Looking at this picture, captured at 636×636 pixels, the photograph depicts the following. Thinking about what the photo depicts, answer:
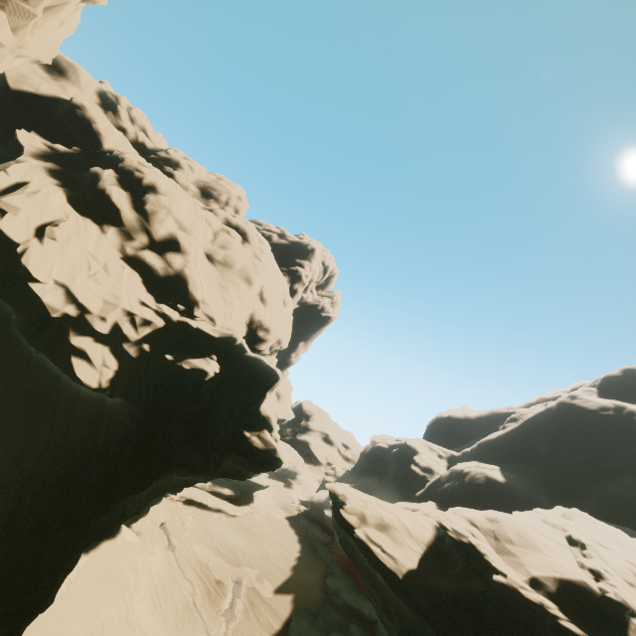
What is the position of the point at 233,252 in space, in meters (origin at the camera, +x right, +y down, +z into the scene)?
(-7.46, -5.72, 27.92)

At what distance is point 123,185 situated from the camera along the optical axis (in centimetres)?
2483

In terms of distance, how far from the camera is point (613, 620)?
49.4 feet

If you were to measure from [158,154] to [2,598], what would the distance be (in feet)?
127

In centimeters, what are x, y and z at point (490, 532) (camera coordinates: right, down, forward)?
(1089, 1352, 2008)

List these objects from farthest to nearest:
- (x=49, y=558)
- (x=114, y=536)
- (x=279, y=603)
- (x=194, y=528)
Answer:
(x=194, y=528), (x=279, y=603), (x=114, y=536), (x=49, y=558)

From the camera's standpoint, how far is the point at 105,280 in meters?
17.5

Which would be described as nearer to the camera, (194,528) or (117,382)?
(117,382)

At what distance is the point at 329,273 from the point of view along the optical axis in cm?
6519

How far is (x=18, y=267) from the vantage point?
14789mm

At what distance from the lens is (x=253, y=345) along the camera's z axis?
29250 mm

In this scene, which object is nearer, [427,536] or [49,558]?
[49,558]

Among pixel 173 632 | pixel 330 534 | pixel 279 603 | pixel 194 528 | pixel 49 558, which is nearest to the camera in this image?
pixel 49 558

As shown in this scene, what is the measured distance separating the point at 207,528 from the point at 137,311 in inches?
1409

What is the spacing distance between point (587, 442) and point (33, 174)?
6588 centimetres

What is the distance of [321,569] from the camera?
3997cm

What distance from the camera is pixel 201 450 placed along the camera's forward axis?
16.6 m

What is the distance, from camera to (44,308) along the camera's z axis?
46.9ft

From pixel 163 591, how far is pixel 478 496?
1454 inches

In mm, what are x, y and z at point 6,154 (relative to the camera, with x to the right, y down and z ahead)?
(-23604, -12386, 24094)

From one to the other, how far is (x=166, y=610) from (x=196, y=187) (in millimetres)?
41706

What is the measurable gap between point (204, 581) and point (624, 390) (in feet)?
223

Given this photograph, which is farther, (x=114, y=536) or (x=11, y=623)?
(x=114, y=536)
